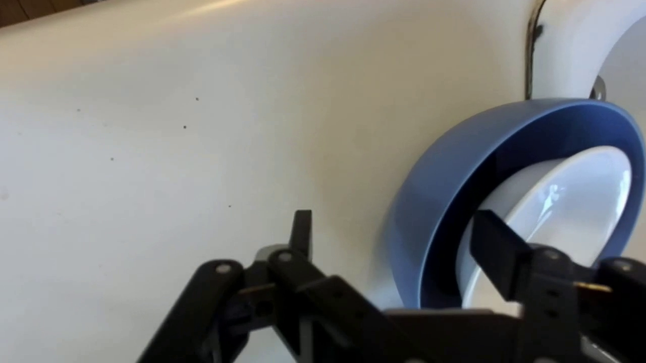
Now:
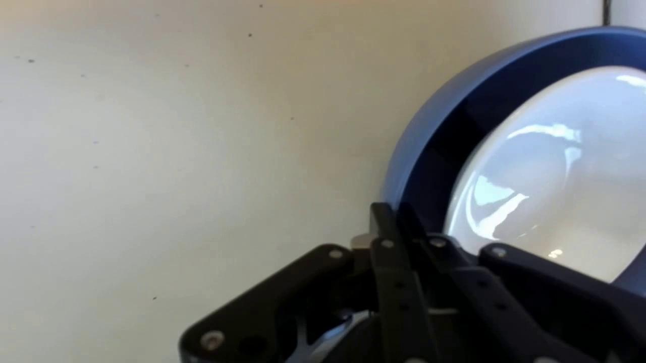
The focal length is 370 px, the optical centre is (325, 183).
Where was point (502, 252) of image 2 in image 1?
on the gripper
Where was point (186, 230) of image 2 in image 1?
[105, 330]
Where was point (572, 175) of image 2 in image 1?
hidden
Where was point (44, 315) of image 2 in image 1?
out of view
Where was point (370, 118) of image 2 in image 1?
[310, 204]
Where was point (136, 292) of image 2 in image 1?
out of view
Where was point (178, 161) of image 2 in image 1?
[96, 260]
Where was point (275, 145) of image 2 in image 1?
[209, 236]
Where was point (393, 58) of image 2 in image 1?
[332, 147]
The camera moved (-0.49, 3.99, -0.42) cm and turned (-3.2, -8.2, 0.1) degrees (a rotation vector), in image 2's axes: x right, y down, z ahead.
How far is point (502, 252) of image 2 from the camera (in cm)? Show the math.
Same point in image 1: it moves with the camera, so can't triangulate
Depth by eye ≈ 11.9 cm
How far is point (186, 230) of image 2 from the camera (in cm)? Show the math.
Same point in image 1: (105, 330)
Lens distortion: small
With the camera's turn undone = (105, 330) rotated by (3.2, 8.2, -0.1) degrees = (175, 298)
Parallax in y = 298 - 230 = 68 px
Pixels from centre = 298 - 183 = 115 px
Depth = (focal length · move down - pixels from centre · move ahead) / parallax = (370 · 3.99 - 115 · (-0.42)) / 68 = (1476.3 - (-48.3)) / 68 = 1524.6 / 68 = 22.4 cm
